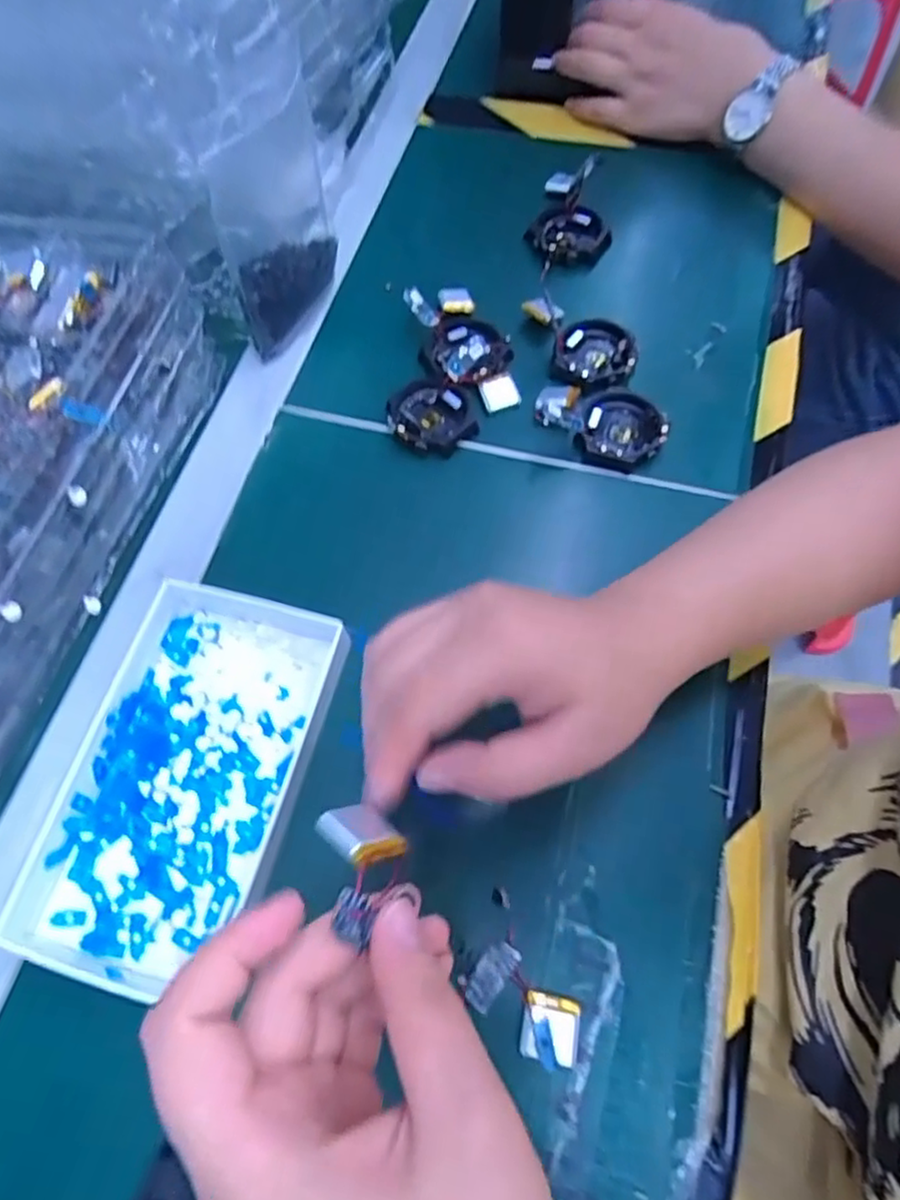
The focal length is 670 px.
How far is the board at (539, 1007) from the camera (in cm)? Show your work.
Endpoints: (471, 966), (577, 1062)
Physical size ≈ 5.9 cm
Size in the image = √((577 - 471)² + (1062 - 966)²) = 143 px
Depth = focal length × physical size / size in the image = 670 × 5.9 / 143 = 27.6 cm
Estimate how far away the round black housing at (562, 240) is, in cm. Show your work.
Endpoints: (524, 236), (611, 236)
Physical size ≈ 6.1 cm
Size in the image = 611 - 524 = 87 px
Depth = focal length × physical size / size in the image = 670 × 6.1 / 87 = 47.0 cm
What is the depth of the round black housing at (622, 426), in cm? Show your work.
Endpoints: (575, 432), (668, 432)
Physical size ≈ 5.4 cm
Size in the image = 668 - 575 = 93 px
Depth = focal length × physical size / size in the image = 670 × 5.4 / 93 = 38.9 cm
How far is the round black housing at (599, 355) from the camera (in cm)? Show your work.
Endpoints: (551, 356), (637, 356)
Physical size ≈ 5.4 cm
Size in the image = 637 - 551 = 86 px
Depth = focal length × physical size / size in the image = 670 × 5.4 / 86 = 42.1 cm
